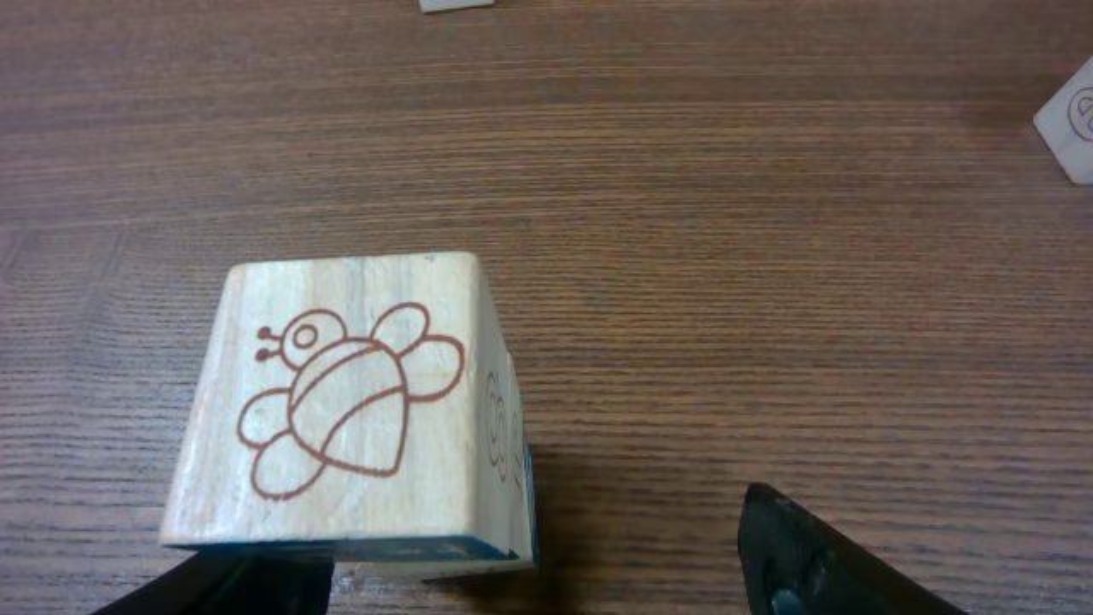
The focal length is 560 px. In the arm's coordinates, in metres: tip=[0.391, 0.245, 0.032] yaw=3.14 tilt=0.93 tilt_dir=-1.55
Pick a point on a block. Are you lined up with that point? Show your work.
Block: at (354, 458)
Spot straight below the gripper: (540, 509)
Gap right in the image ≈ -0.017 m
Gap up in the image ≈ -0.001 m
Image right, in the arm's axes = (cos(yaw), sin(yaw)) = (cos(3.14), sin(3.14)) = (-1.000, 0.002)
Image up, in the arm's axes = (-sin(yaw), cos(yaw)) = (-0.002, -1.000)
Move = gap right · image right + gap up · image up = -0.017 · (-1.000, 0.002) + (-0.001) · (-0.002, -1.000) = (0.017, 0.001) m
New position = tip + move = (0.391, 0.245) + (0.017, 0.001) = (0.408, 0.246) m
Length of the move = √(0.017² + 0.001²) = 0.017 m
Lined up (within 0.02 m)? 0.017 < 0.02, so yes
